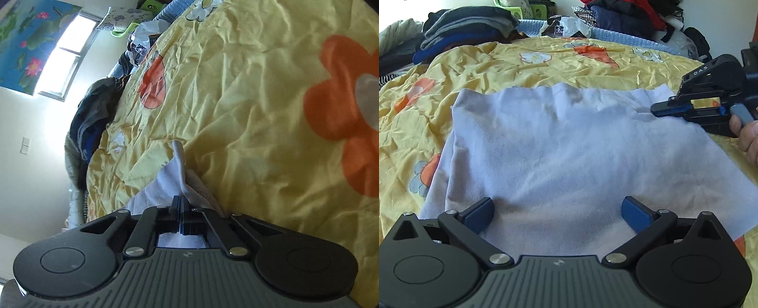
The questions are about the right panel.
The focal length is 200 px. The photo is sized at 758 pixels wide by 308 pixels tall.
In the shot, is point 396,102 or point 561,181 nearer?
point 561,181

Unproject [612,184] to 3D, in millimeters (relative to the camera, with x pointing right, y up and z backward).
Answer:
(37, -26, -164)

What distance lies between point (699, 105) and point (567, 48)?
327mm

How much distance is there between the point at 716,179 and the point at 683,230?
0.143m

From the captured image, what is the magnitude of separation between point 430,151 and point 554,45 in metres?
0.422

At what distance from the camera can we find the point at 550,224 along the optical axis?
13.5 cm

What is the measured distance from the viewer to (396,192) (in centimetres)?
13.1

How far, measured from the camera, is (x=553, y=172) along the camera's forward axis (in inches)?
6.71

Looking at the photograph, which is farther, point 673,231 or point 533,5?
point 533,5

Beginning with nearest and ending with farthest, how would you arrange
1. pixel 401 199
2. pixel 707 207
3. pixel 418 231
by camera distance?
pixel 418 231
pixel 401 199
pixel 707 207

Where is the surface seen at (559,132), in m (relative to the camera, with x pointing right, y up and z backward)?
(-0.009, 0.022, -0.208)

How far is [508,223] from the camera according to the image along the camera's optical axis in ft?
0.430

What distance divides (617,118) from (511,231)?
0.170 m

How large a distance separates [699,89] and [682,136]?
2.78 inches

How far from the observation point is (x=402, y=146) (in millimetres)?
171

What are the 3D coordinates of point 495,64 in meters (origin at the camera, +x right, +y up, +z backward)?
(-0.138, 0.171, -0.334)

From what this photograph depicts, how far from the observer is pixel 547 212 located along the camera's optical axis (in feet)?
0.464

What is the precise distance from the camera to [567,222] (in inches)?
5.39

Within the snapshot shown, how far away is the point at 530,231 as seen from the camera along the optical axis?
130 mm

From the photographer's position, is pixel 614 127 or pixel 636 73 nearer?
pixel 614 127

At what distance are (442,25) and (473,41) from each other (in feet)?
0.445

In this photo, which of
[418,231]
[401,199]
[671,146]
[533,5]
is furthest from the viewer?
[533,5]

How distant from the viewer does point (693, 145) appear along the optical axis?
210 mm
